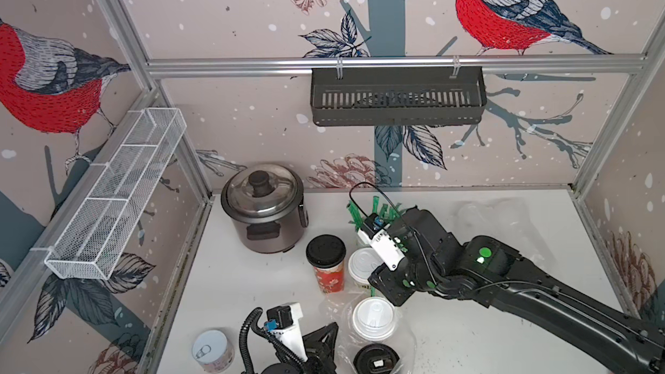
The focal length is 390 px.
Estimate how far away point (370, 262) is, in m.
0.85
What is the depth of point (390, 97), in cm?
106.7
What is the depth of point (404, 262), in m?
0.63
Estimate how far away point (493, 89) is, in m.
1.03
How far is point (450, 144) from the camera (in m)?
1.17
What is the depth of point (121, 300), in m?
0.89
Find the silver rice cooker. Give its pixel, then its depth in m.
(265, 209), 0.936 m
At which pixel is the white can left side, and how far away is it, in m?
(211, 348), 0.856 m
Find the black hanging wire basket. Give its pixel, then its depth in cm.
(405, 96), 108.1 cm
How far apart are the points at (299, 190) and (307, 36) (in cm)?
36.7
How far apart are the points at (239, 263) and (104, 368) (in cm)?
37.2
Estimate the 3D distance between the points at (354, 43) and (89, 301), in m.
0.81
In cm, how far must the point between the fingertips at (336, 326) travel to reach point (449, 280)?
28.4
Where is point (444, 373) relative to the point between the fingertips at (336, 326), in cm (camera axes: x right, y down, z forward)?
22.5, 14.6, 15.7
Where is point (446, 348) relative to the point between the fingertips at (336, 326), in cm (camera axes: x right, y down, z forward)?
23.8, 10.2, 19.7
